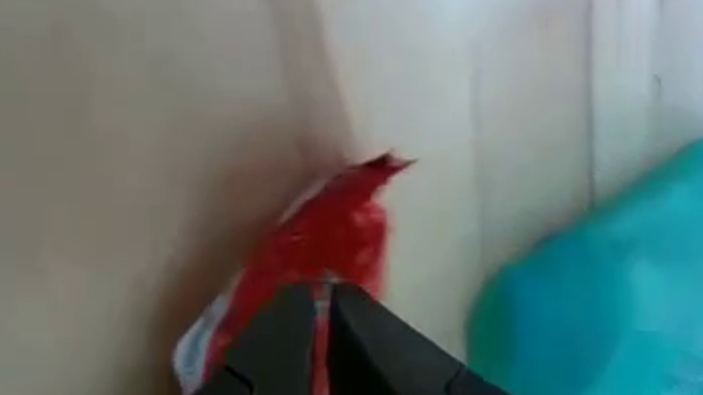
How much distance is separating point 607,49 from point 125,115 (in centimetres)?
15.6

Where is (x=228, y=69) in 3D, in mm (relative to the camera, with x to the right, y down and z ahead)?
(-25, -25, 129)

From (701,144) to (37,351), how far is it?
24.1cm

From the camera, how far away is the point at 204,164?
0.130 metres

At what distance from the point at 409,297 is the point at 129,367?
0.258 ft

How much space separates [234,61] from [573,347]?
11.0cm

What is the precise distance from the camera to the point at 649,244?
0.199 m

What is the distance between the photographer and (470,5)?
170 millimetres

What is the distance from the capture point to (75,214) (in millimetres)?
114

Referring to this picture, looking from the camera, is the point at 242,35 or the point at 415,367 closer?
the point at 415,367

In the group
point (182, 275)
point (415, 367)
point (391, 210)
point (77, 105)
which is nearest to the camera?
point (415, 367)

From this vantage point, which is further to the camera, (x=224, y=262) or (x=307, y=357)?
(x=224, y=262)

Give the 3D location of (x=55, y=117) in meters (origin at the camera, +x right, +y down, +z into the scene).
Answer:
(-0.051, -0.014, 0.109)

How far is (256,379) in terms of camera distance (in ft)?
0.233

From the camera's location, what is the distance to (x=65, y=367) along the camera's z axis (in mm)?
119

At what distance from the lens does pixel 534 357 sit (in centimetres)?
18.1

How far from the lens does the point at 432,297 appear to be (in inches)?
7.27
